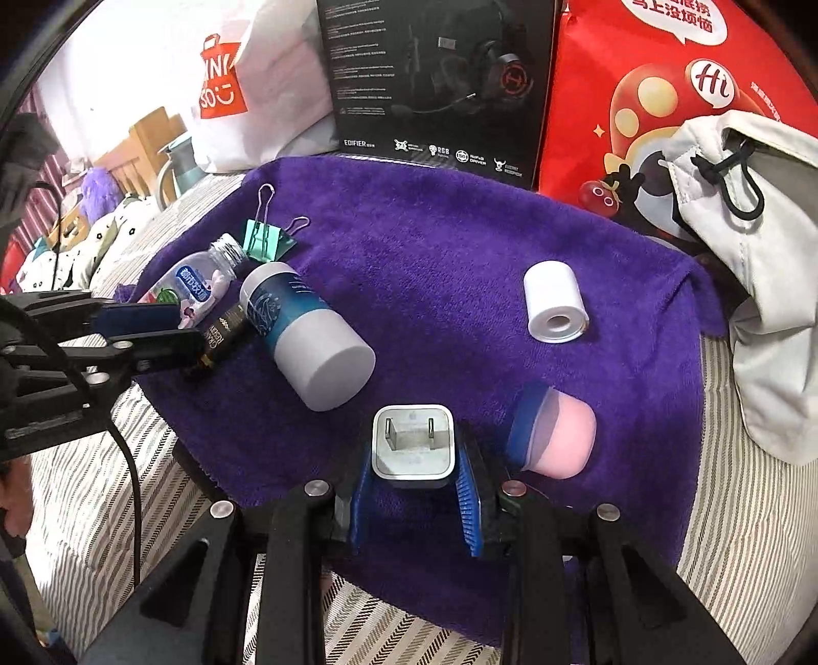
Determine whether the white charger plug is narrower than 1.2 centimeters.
no
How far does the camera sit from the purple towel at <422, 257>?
18.2 centimeters
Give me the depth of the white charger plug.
9.9 centimeters
